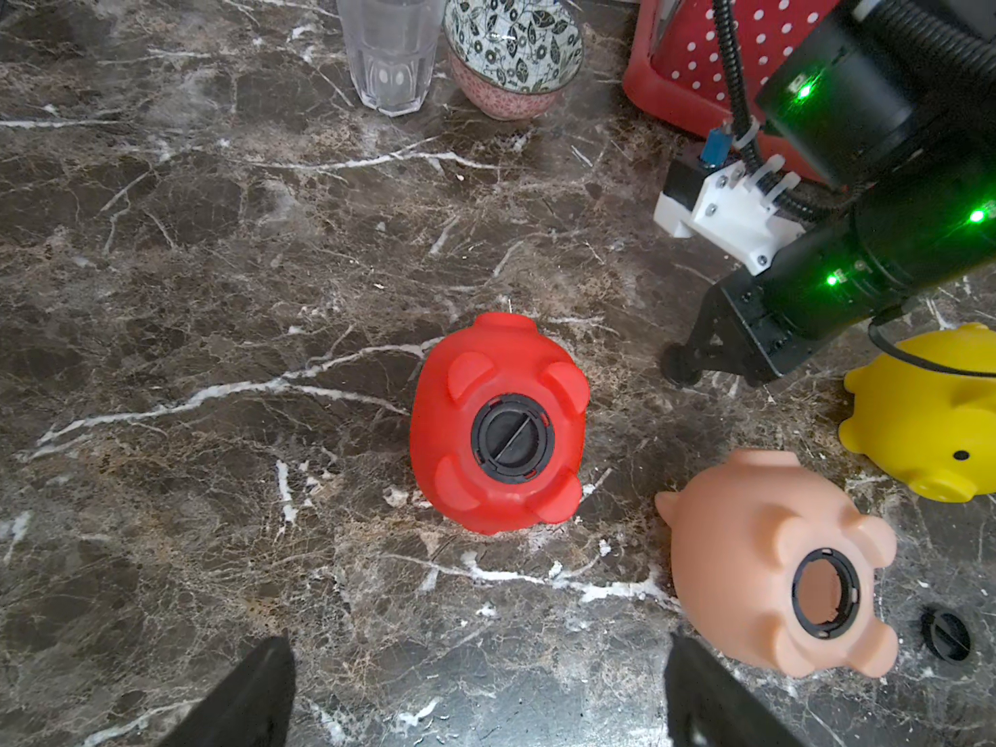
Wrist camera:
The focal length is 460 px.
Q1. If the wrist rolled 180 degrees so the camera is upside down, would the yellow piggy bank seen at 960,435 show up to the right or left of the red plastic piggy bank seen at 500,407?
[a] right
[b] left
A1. b

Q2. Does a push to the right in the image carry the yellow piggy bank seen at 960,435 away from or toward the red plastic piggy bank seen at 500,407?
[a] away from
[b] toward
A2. a

